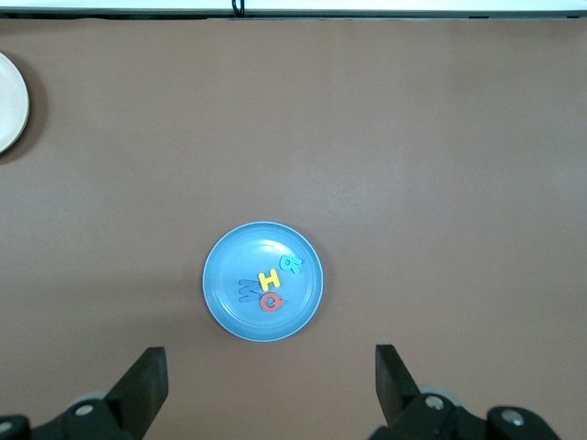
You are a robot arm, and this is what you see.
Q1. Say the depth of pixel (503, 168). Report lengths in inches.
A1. 24.6 in

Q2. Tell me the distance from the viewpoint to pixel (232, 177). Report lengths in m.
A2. 0.608 m

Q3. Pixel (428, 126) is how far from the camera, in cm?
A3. 62.2 cm

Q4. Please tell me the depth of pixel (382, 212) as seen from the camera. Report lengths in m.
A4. 0.617 m

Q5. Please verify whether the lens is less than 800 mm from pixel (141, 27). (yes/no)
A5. yes

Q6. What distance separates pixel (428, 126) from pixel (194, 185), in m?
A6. 0.421 m

